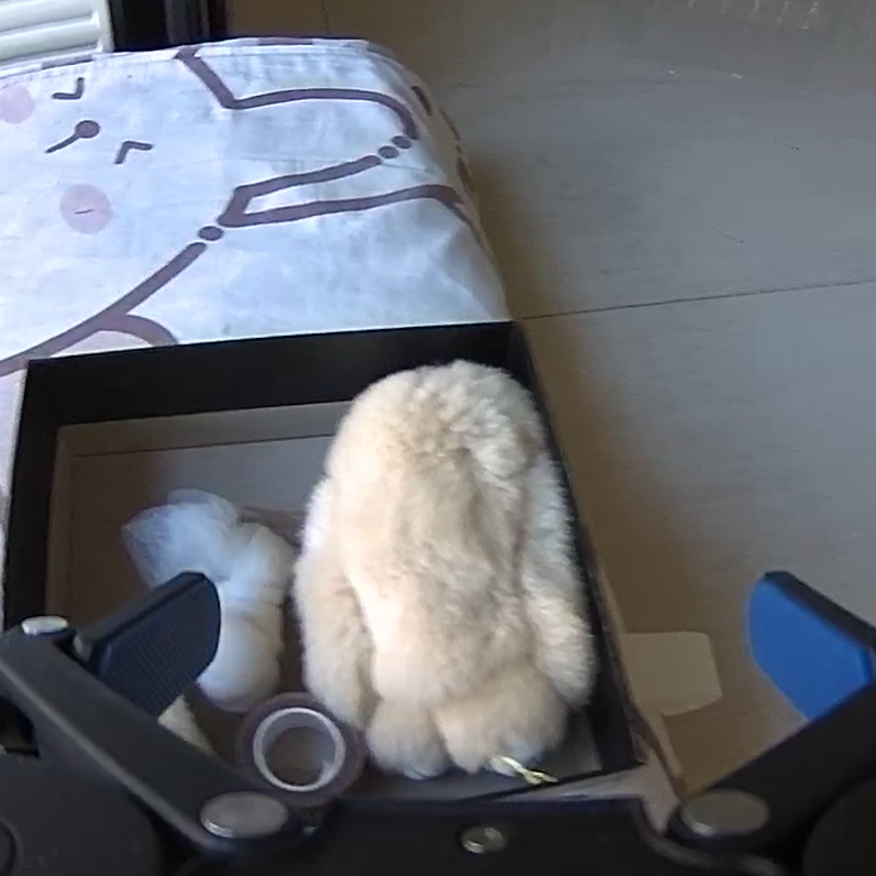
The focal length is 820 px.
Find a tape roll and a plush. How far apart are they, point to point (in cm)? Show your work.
Tape roll: at (305, 748), depth ≈ 25.8 cm
Plush: at (448, 561), depth ≈ 25.7 cm
Offset in the image plane ≈ 8.5 cm
Depth offset = 25.8 - 25.7 = 0.1 cm
Distance = √(offset in the image plane² + depth offset²) = √(8.5² + 0.1²) = 8.5 cm
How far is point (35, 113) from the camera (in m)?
0.471
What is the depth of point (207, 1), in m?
0.552
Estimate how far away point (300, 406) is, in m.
0.344
